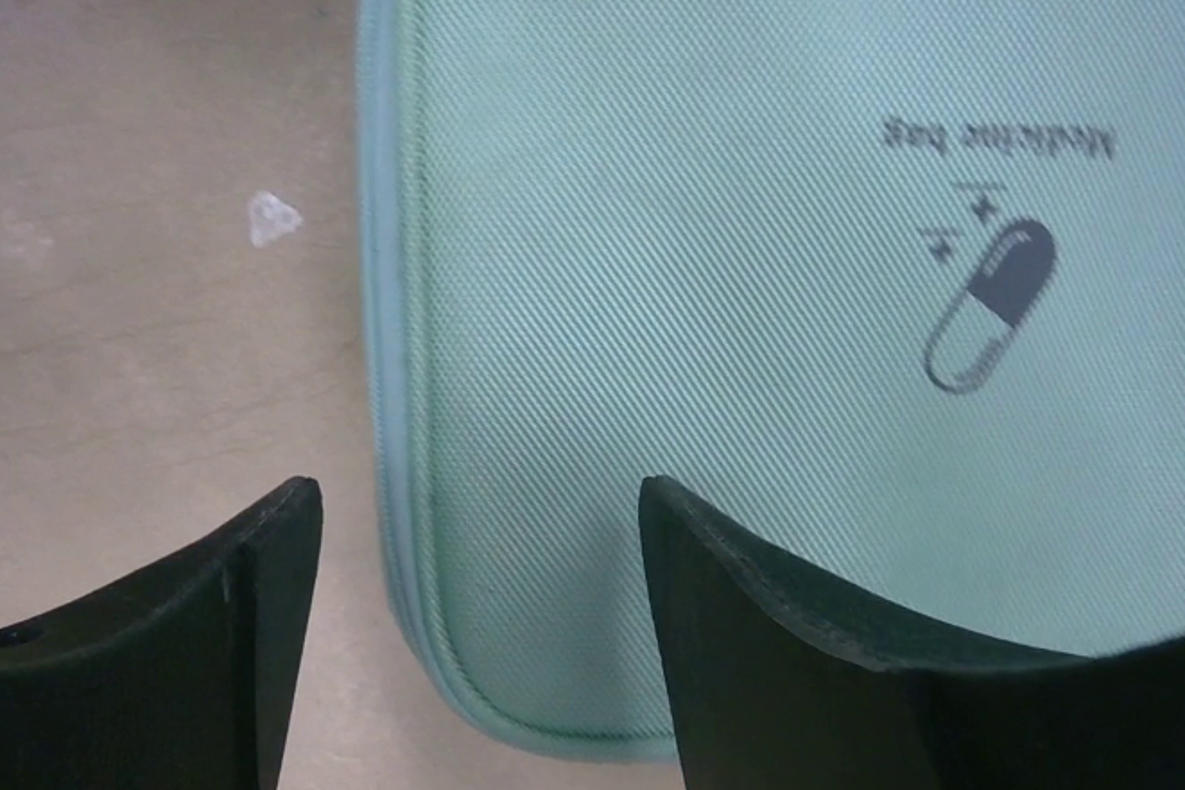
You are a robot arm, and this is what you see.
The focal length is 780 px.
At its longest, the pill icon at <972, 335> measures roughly 4.1 cm.
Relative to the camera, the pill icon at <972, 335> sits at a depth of 16.4 cm.
